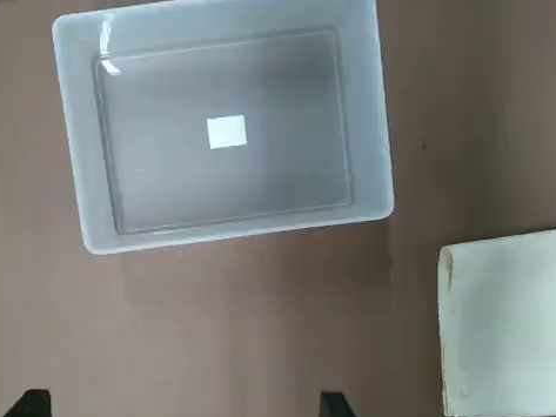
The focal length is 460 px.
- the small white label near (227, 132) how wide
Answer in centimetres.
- I'd say 4.5 centimetres.
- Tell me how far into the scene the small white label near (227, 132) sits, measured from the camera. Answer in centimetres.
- The camera is 56.2 centimetres from the small white label near (227, 132).
